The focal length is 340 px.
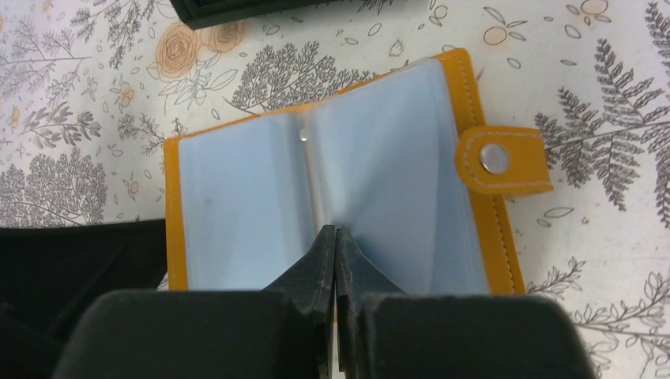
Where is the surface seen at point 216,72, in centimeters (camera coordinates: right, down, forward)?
(-7.1, -7.1, 20.0)

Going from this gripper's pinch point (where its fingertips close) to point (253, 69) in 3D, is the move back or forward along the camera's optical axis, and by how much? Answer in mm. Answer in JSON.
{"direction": "forward", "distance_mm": 40}

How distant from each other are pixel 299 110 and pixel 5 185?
0.956 ft

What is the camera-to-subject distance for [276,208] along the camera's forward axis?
0.508ft

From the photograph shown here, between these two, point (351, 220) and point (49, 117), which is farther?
point (49, 117)

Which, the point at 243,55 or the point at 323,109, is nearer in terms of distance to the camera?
the point at 323,109

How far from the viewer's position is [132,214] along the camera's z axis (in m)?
0.217

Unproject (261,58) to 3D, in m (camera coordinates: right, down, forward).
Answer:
(-0.042, -0.074, 0.187)

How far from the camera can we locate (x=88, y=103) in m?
0.249

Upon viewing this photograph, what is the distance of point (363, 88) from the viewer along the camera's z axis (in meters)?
0.145

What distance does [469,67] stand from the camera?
132 mm

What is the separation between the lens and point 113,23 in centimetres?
24.8

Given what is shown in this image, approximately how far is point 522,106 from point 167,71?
0.205 metres

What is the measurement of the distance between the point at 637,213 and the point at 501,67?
0.071 meters

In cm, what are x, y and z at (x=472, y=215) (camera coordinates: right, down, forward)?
(4.8, 0.8, 12.2)

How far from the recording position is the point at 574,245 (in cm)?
12.0

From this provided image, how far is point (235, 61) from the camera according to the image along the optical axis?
195 millimetres

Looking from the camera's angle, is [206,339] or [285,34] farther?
[285,34]

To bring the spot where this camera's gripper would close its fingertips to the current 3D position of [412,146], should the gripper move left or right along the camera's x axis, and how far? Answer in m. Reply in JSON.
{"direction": "right", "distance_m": 0.030}

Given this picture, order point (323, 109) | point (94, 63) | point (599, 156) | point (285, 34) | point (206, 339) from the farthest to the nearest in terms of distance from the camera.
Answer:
point (94, 63), point (285, 34), point (323, 109), point (599, 156), point (206, 339)

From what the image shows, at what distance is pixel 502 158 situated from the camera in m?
0.112

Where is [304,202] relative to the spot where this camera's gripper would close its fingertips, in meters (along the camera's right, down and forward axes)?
(-0.014, -0.014, 0.005)

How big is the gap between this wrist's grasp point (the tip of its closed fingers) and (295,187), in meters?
0.028

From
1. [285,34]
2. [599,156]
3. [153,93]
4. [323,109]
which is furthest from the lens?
[153,93]

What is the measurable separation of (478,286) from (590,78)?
0.086 meters

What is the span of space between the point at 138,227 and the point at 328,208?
0.096 meters

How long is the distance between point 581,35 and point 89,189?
29.4cm
